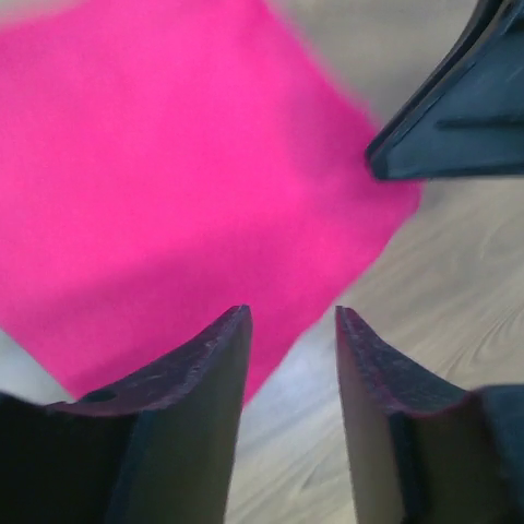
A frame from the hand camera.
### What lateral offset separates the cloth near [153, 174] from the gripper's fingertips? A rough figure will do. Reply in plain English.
The arm's lateral step to align the jaws with the cloth near [153, 174] is 7 cm left.

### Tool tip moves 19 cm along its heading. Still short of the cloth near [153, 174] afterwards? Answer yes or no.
no

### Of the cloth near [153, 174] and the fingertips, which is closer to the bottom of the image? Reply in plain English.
The fingertips are nearer the bottom of the image than the cloth near [153, 174].

